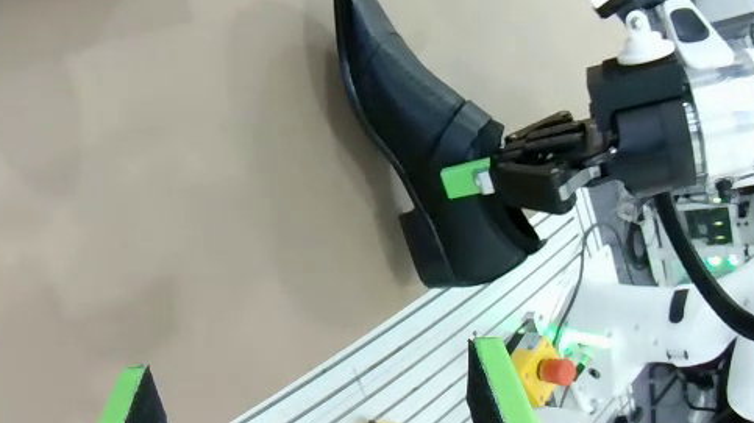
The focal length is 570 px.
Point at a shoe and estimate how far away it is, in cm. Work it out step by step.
Location: (467, 241)
Endpoints: (374, 143), (473, 104)
Span in pixels = sqrt((473 - 374)**2 + (143 - 104)**2) = 106 px
Physical span ~ 8.3 cm
Distance = focal length * physical span / span in pixels = 570 * 8.3 / 106 = 44.6 cm
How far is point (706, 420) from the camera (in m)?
2.497
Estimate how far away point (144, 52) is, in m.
0.395
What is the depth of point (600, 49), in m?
0.704
